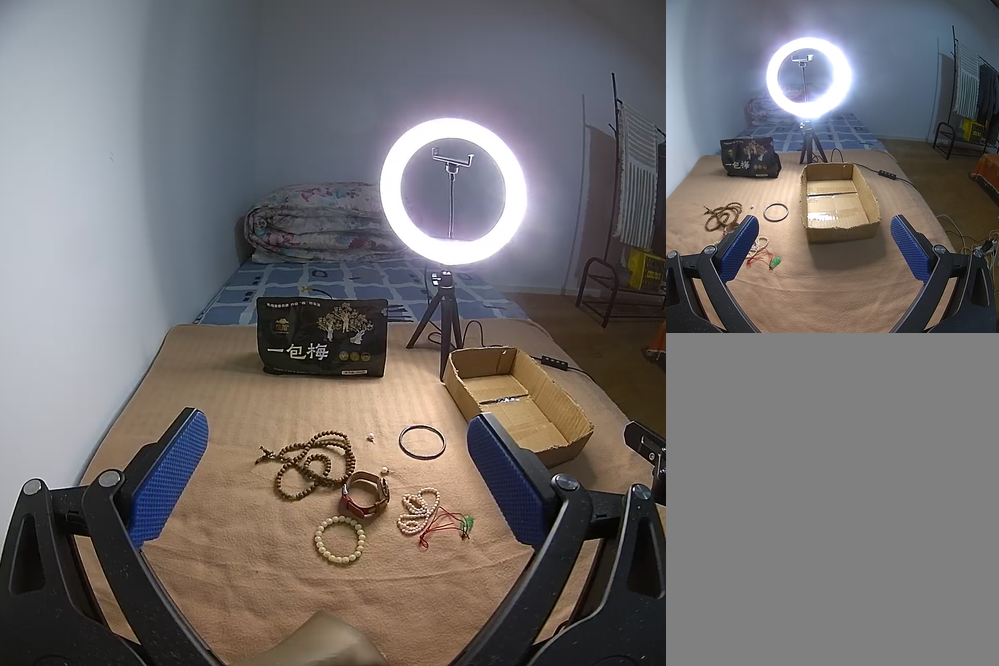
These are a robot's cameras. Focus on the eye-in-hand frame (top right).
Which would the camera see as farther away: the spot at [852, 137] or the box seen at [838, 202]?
As for the spot at [852, 137] and the box seen at [838, 202], the farther away is the spot at [852, 137].
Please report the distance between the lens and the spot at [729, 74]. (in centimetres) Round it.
The spot at [729, 74] appears at a camera distance of 80 cm.
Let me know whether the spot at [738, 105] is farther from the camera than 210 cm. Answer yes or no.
no
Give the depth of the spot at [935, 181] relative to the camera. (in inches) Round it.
Measured from the camera, the spot at [935, 181] is 45 in away.
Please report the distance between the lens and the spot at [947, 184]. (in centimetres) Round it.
In this image, the depth of the spot at [947, 184] is roughly 110 cm.
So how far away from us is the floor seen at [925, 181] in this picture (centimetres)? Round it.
The camera sees the floor seen at [925, 181] at a depth of 113 cm.
